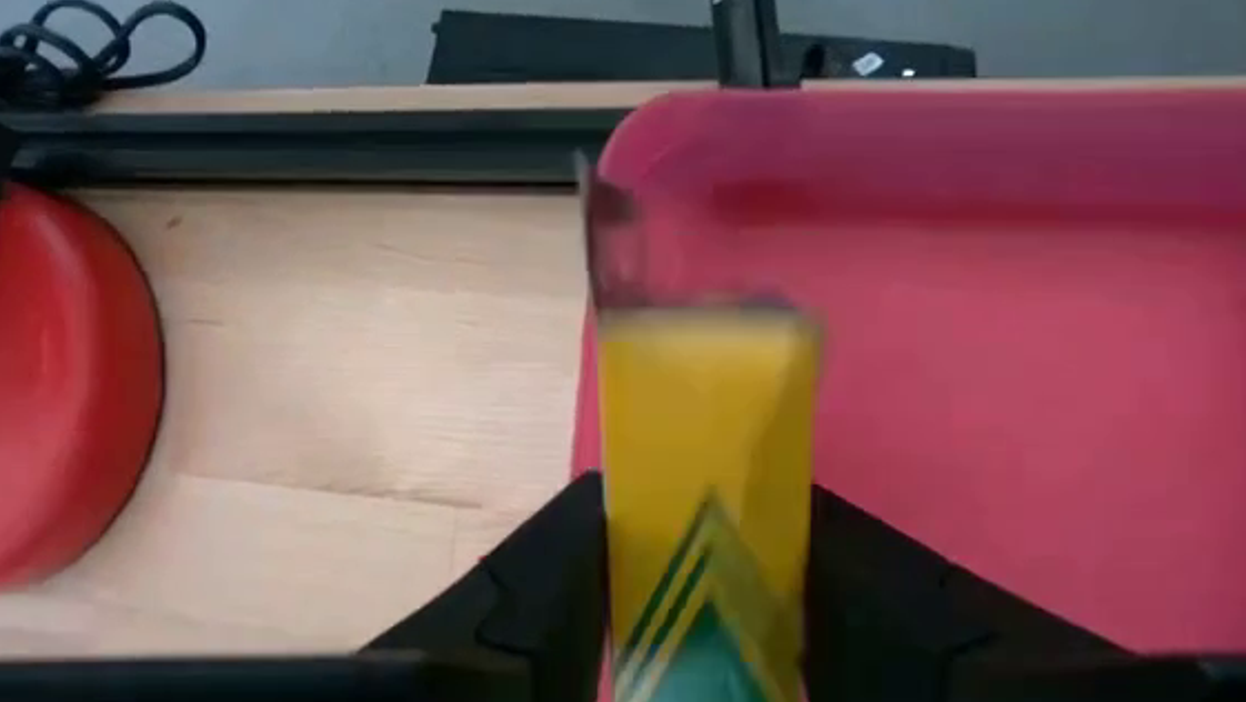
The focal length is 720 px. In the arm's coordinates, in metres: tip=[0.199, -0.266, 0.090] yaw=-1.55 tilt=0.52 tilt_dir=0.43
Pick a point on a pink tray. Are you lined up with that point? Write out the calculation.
Pink tray: at (1056, 249)
Going straight down, the gripper lands at: (699, 504)
Gap right in the image: about 0.086 m
Gap up in the image: about 0.064 m
Image right, in the arm's axes = (cos(yaw), sin(yaw)) = (cos(-1.55), sin(-1.55)) = (0.021, -1.000)
Image up, in the arm's axes = (-sin(yaw), cos(yaw)) = (1.000, 0.021)
Move = gap right * image right + gap up * image up = 0.086 * (0.021, -1.000) + 0.064 * (1.000, 0.021) = (0.066, -0.085) m
Target = tip + move = (0.199, -0.266) + (0.066, -0.085) = (0.265, -0.351) m
Distance to move = sqrt(0.066^2 + (-0.085)^2) = 0.108 m
Lined up (within 0.02 m)? 0.108 >= 0.02, so no
